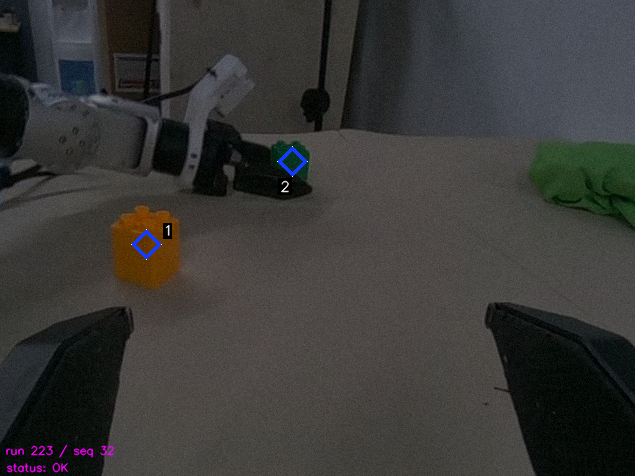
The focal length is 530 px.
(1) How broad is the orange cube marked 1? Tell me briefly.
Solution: Approximately 4.3 cm.
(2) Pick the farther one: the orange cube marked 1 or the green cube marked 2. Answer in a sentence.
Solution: The green cube is deeper.
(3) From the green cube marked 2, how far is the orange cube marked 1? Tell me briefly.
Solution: Approximately 23.7 cm.
